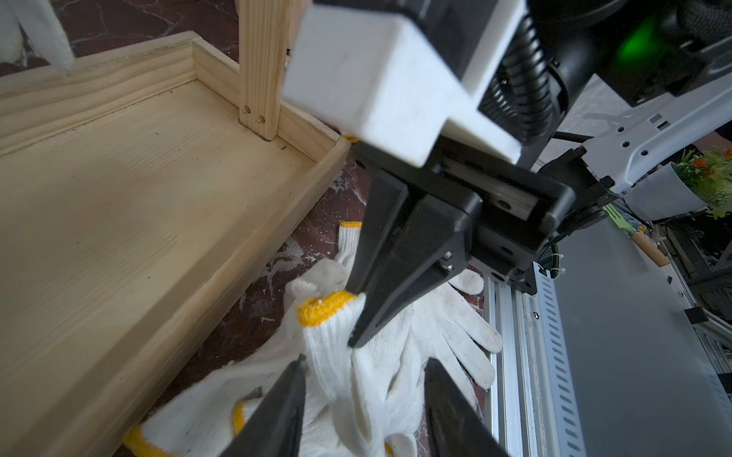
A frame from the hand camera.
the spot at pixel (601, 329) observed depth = 40.6 centimetres
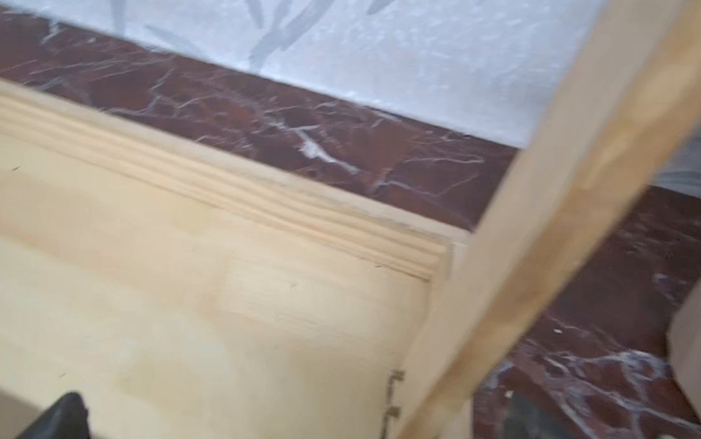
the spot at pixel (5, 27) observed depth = 47.7 centimetres
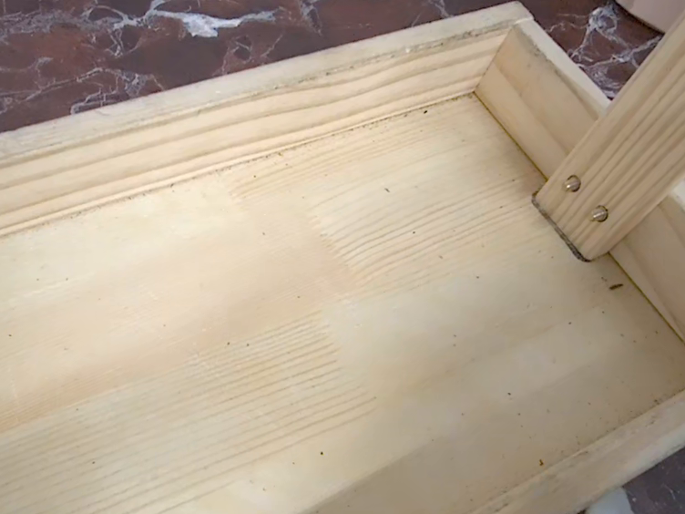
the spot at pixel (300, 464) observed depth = 26.3 centimetres
